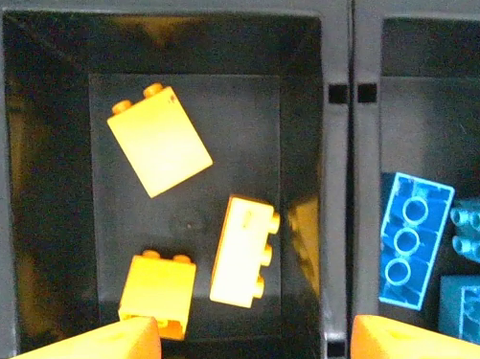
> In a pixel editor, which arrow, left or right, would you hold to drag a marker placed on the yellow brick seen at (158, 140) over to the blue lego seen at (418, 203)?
Right
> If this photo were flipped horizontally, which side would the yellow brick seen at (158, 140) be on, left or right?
Right
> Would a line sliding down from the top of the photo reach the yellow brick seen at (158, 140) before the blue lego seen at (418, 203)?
Yes
